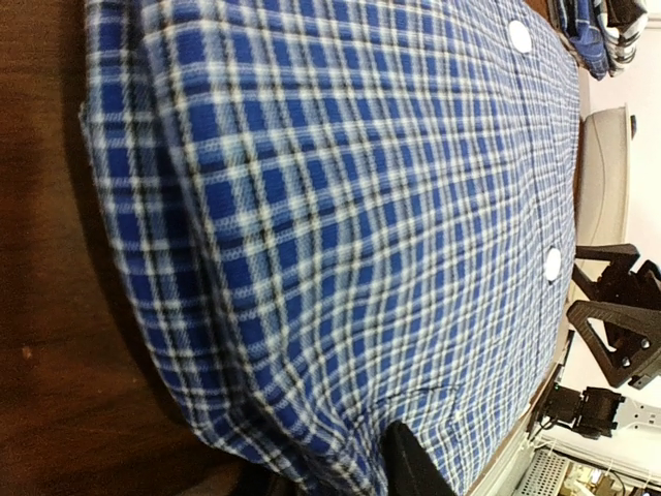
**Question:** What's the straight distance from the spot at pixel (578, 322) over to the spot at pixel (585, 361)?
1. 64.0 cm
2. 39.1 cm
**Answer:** 1

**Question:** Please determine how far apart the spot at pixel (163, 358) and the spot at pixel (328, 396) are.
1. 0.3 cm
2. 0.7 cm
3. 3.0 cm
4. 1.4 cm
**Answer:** 3

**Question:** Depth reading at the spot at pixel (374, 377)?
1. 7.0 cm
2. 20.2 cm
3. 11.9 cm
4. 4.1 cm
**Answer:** 1

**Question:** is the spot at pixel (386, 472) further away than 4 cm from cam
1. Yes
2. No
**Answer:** 1

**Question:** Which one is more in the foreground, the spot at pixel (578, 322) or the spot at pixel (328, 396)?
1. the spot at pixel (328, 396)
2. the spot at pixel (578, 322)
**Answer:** 1

